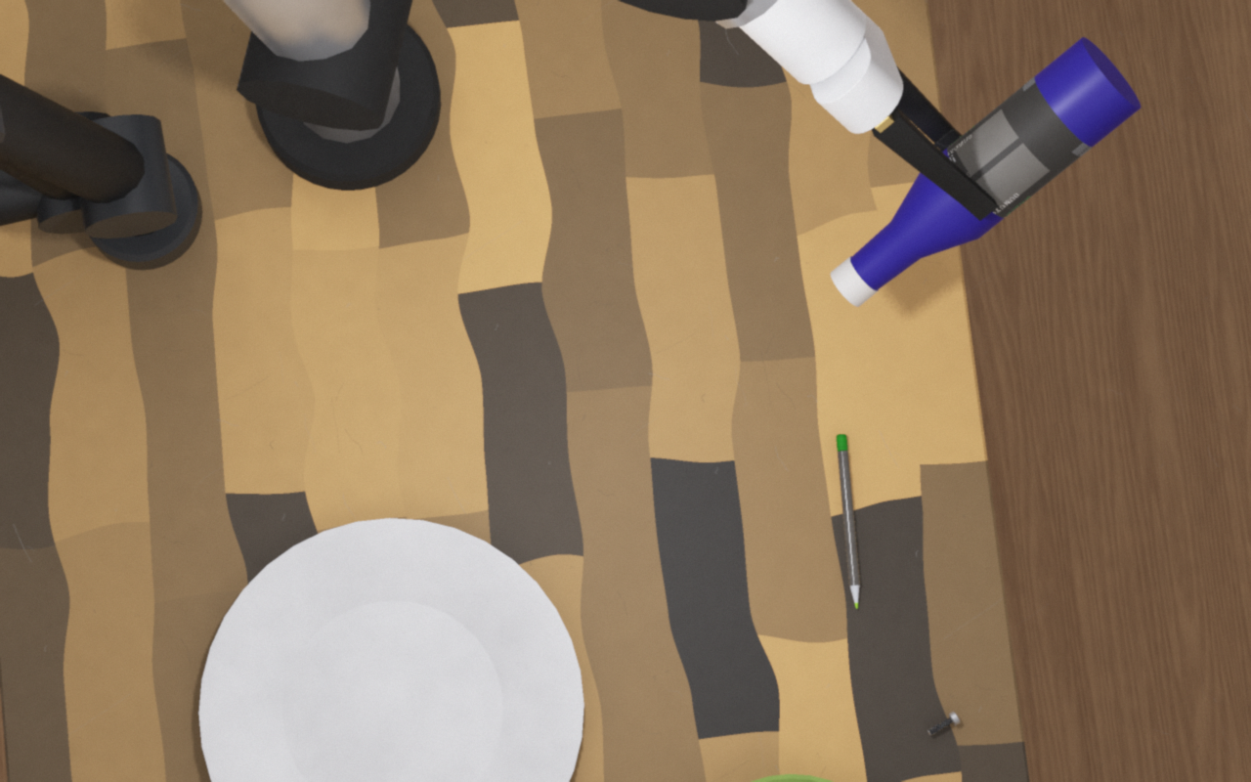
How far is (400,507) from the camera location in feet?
7.890

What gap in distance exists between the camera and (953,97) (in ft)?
10.638

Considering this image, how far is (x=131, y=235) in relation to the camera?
2.355 m

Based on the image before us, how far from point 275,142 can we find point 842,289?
41.8 cm

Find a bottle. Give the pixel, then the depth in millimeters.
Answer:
(999,164), 2256 millimeters

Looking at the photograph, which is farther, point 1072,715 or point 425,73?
point 1072,715

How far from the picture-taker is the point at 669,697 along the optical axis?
238.1 cm

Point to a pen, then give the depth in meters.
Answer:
(848,515), 2.397 meters

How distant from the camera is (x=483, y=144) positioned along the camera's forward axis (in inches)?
96.54

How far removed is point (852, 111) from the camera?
2.184 m

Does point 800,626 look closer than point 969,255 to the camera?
Yes

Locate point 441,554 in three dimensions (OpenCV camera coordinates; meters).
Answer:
(-0.127, 0.113, 2.385)

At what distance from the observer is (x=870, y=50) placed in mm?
2185

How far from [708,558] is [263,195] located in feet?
1.335

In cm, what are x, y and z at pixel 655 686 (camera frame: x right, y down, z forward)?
(2.1, 20.4, 238.3)

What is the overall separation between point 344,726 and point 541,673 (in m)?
0.141

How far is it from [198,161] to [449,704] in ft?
1.396

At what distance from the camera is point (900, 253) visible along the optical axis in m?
2.300
